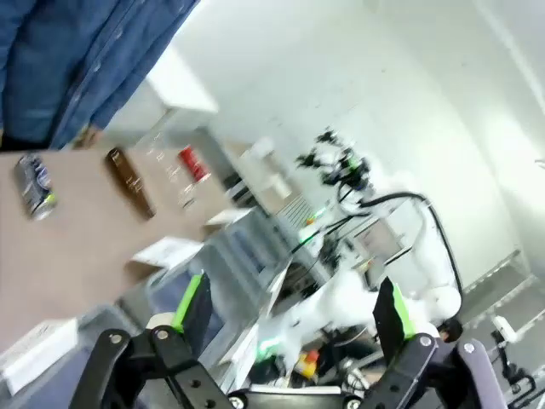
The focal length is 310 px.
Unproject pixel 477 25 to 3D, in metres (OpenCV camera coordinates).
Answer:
(1.428, -1.276, 1.537)

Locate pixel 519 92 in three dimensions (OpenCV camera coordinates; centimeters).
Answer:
(173.4, -82.0, 156.1)

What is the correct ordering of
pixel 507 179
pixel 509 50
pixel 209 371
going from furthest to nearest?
1. pixel 507 179
2. pixel 509 50
3. pixel 209 371

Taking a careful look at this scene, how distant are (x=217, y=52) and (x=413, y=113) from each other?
6.709 feet

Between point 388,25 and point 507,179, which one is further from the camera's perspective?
point 388,25

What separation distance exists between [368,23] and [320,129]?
4.381 feet

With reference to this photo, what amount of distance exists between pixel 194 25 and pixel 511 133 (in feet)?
8.688

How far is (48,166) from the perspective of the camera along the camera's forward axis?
0.524 m

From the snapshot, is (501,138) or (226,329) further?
(501,138)

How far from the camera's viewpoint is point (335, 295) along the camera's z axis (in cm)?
89.3

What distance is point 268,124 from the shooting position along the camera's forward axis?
132.45 inches

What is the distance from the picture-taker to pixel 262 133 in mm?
3404

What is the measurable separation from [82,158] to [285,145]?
2852 mm

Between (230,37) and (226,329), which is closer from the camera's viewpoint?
(226,329)

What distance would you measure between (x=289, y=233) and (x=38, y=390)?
69.00 inches

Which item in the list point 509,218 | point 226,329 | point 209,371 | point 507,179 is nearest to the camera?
point 209,371

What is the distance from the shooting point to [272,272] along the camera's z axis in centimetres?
103.4

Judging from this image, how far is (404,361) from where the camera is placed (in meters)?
0.081

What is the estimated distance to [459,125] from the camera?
2768 millimetres

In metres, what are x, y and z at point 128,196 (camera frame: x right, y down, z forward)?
(-0.353, -0.031, 0.701)

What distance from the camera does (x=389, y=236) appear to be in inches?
100.09

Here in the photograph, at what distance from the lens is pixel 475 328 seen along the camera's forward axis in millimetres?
2409

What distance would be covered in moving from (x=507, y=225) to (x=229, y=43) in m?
3.434
